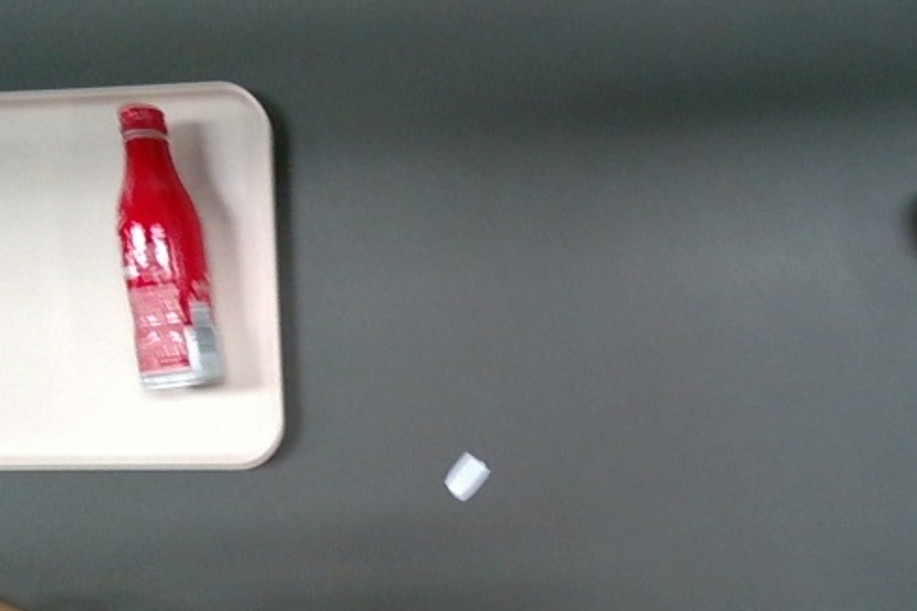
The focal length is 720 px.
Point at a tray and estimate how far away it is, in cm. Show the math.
Pixel: (42, 391)
Endpoints: (112, 88), (112, 468)
Span in the image = 468 − 88 = 380 px
Real span ≈ 27.6 cm
Distance = focal length × real span ÷ span in the image = 720 × 27.6 ÷ 380 = 52.3 cm
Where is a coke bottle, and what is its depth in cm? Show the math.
Pixel: (167, 273)
Endpoints: (140, 105), (183, 385)
Span in the image = √((183 − 140)² + (385 − 105)²) = 283 px
Real span ≈ 19.1 cm
Distance = focal length × real span ÷ span in the image = 720 × 19.1 ÷ 283 = 48.6 cm
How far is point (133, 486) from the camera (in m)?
0.529
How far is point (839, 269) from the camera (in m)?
0.487
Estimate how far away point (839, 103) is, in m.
0.481
